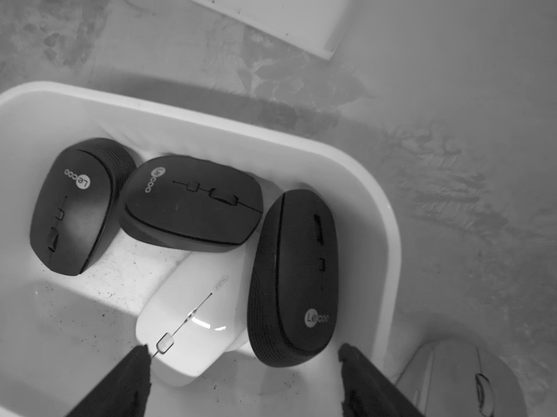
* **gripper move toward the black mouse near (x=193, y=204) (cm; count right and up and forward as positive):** -3.2, +2.9, +7.6
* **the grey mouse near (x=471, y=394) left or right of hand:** right
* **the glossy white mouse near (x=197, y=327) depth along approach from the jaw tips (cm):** 5.2
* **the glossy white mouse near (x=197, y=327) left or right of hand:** left
